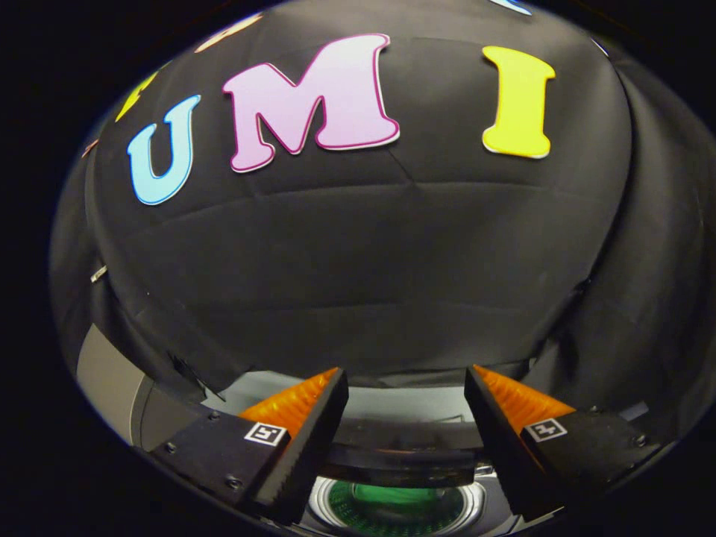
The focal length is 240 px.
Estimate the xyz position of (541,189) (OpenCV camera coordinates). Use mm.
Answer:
(415, -224, 427)

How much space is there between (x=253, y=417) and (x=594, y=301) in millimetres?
829

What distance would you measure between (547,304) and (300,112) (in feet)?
2.961

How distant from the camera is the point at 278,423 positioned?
0.084 meters

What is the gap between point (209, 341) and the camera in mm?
817

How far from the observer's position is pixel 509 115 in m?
0.346

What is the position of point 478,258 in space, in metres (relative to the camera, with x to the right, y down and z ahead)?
(0.295, -0.031, 0.551)

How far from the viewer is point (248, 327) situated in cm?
78.5

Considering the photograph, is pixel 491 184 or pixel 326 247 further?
pixel 326 247

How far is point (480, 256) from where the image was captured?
0.547 meters

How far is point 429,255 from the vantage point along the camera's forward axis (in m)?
0.569

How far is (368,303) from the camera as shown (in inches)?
26.35

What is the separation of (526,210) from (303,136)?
0.545 meters

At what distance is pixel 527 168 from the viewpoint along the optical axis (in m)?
0.411

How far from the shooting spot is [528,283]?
1.842 feet

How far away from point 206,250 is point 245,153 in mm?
342

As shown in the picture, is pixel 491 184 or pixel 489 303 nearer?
pixel 491 184

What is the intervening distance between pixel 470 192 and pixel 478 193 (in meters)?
0.018

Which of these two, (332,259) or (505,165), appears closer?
(505,165)

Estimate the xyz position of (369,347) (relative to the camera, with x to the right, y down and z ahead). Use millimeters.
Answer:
(30, 294, 764)

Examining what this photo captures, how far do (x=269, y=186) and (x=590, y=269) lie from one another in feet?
3.058
